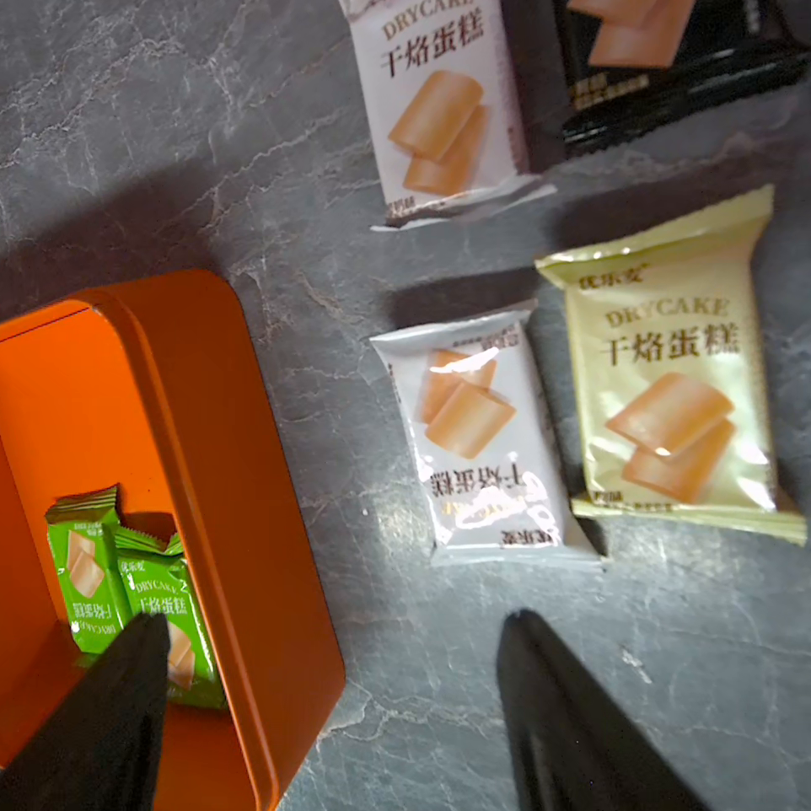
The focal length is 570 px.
box visible: True.
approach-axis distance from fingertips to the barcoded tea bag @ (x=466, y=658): Can't see any barcoded tea bag.
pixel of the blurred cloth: Not in frame.
